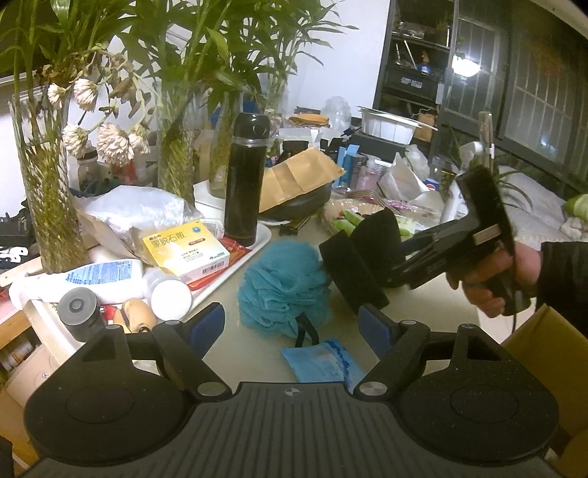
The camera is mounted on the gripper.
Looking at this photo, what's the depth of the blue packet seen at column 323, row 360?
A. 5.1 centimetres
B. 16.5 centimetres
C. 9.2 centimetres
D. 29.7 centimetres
D.
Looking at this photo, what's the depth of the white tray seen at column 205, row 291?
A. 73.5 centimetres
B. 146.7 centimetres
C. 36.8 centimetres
C.
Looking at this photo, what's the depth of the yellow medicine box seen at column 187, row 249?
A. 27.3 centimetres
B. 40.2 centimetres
B.
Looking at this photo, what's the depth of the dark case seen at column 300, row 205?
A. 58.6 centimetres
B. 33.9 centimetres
A.
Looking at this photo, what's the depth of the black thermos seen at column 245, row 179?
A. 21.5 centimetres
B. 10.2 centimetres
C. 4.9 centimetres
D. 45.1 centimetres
D.
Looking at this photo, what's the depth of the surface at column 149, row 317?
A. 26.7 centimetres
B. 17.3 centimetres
A.
